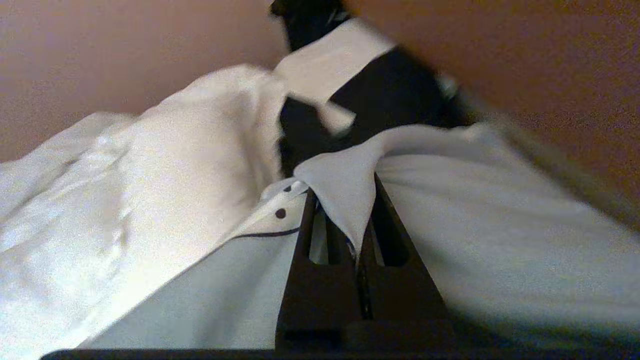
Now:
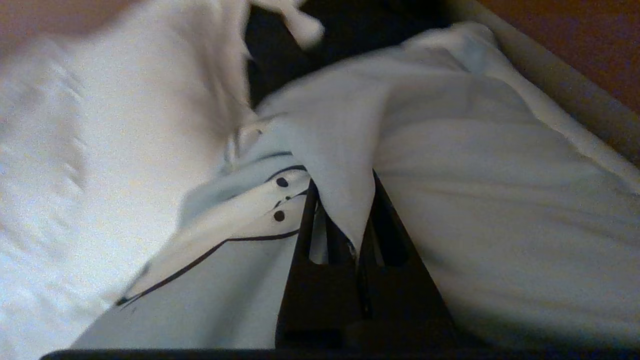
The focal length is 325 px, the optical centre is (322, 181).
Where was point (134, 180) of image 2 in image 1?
[176, 243]
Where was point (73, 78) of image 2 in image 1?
[122, 148]
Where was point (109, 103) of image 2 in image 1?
[157, 171]
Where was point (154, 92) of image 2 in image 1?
[200, 165]
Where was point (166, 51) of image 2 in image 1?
[212, 130]
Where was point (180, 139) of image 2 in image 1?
[221, 207]
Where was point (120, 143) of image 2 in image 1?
[165, 208]
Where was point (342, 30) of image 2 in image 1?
[368, 122]
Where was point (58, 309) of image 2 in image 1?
out of view
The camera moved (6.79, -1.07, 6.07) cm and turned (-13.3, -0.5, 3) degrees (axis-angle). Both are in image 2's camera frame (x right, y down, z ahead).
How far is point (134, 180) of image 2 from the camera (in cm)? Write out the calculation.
Same point in image 1: (176, 243)
Lens distortion: small
Corrected for the turn = (176, 243) rotated by (13.3, 0.5, -3) degrees = (184, 174)
Parallax in x = 184 − 134 = 50 px
Pixels from centre = 184 − 322 = -138 px
Depth = (focal length × move right − pixels from centre × move ahead) / parallax = (325 × 6.79 − (-138) × 6.07) / 50 = (2206.75 − (-837.66)) / 50 = 3044.41 / 50 = 60.9 cm
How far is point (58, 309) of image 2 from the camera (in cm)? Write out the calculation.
Same point in image 1: out of view, so can't triangulate
Estimated depth ≈ 73.1 cm
